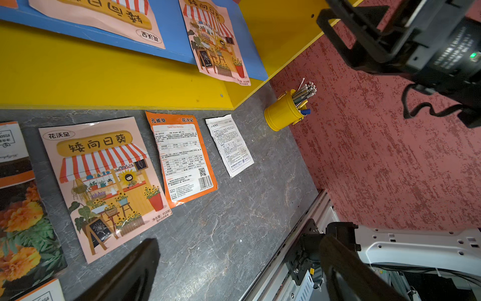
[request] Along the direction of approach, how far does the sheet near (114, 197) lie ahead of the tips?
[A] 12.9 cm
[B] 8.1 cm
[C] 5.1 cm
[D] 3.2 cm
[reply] A
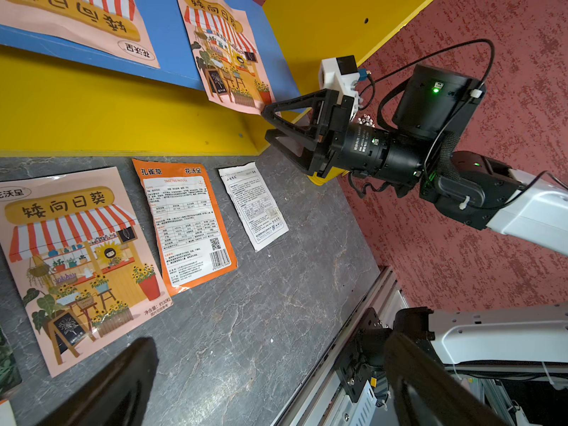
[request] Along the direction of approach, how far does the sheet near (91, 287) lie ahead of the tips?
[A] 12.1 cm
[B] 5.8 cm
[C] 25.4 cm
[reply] A
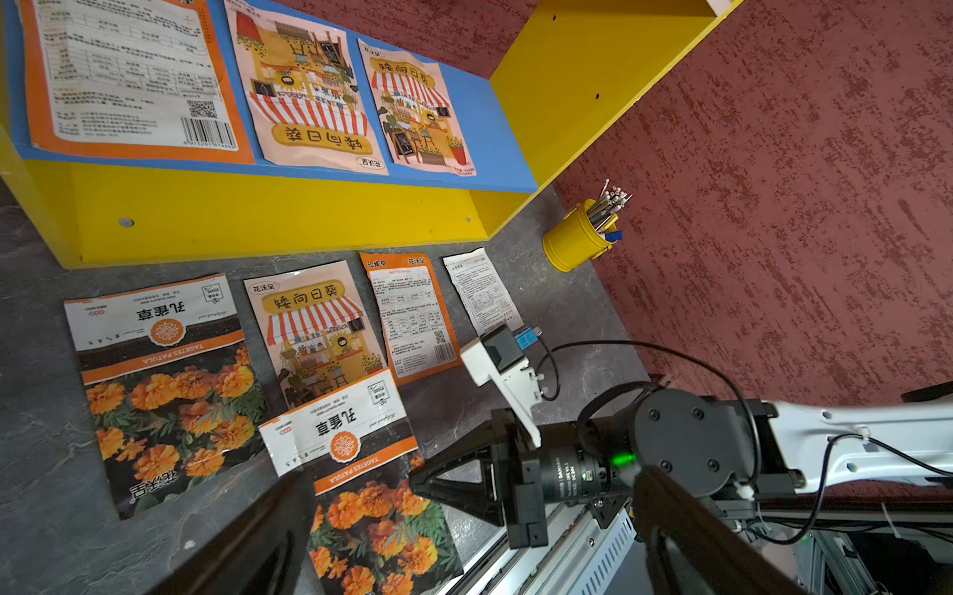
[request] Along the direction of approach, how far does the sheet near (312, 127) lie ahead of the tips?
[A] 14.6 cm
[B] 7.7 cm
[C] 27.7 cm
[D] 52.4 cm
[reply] C
